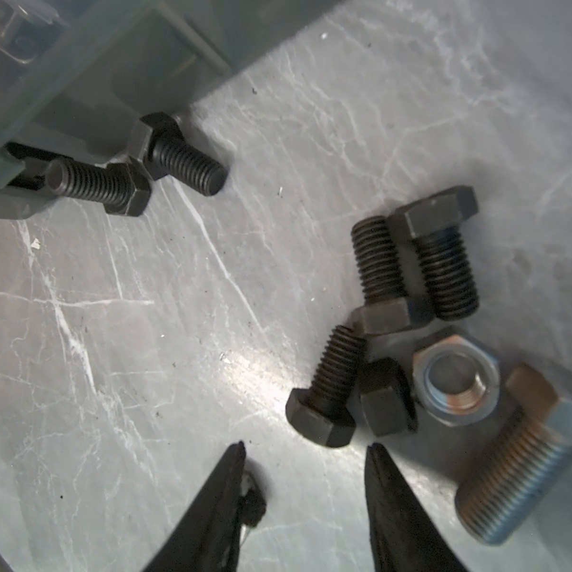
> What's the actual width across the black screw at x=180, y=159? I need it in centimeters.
The true width of the black screw at x=180, y=159 is 1.3 cm.
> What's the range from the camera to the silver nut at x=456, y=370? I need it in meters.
Seen from the camera, the silver nut at x=456, y=370 lies at a depth of 0.104 m.
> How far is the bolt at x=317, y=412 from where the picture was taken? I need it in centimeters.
Measured from the camera, the bolt at x=317, y=412 is 10.2 cm away.
